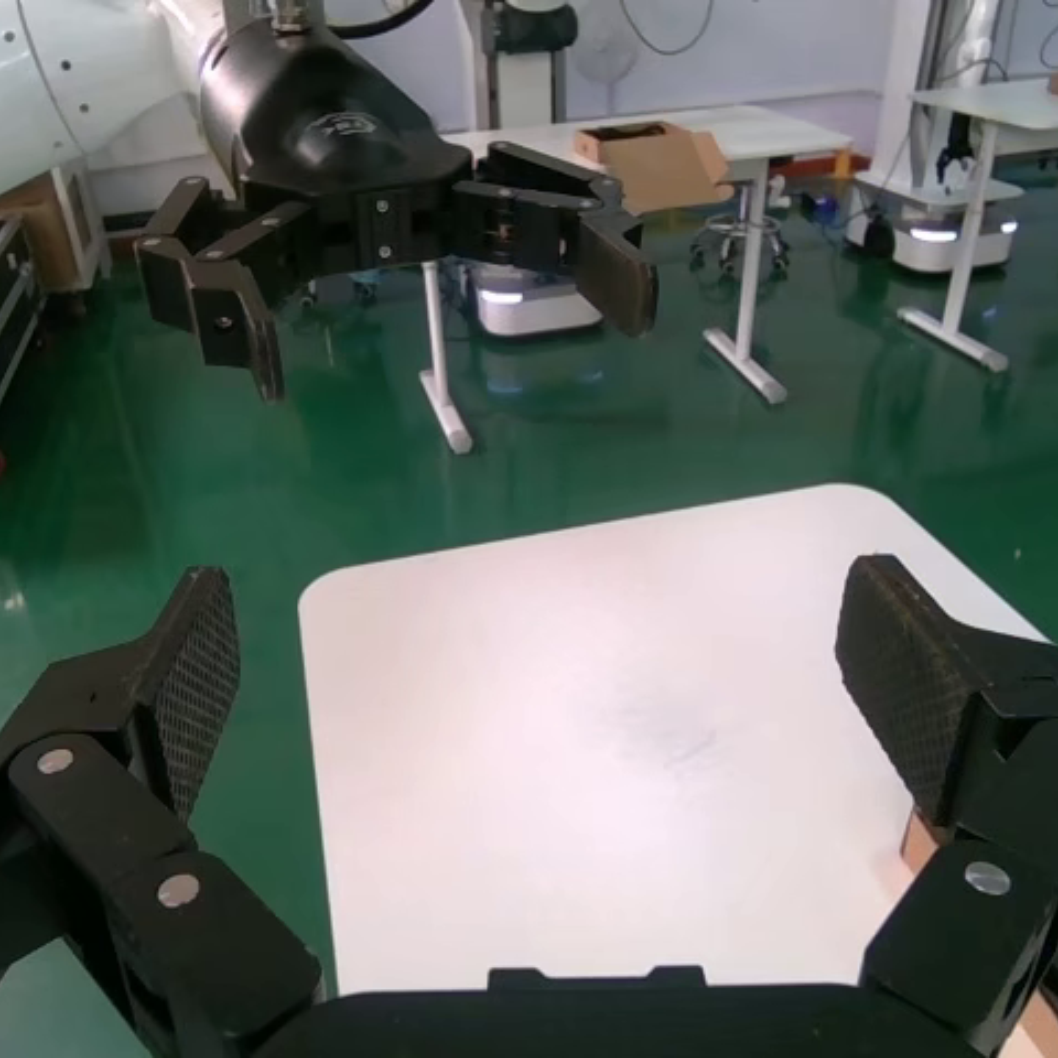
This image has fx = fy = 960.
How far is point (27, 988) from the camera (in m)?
1.43
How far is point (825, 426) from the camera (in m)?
2.65
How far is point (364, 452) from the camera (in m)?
2.65
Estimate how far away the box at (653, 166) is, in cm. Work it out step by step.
Actual size ≈ 19.7 cm
Opposite edges: (649, 124), (658, 207)
Size in the image = √((658 − 649)² + (207 − 124)²) = 83 px
Depth = focal length × actual size ÷ size in the image = 960 × 19.7 ÷ 83 = 227.9 cm
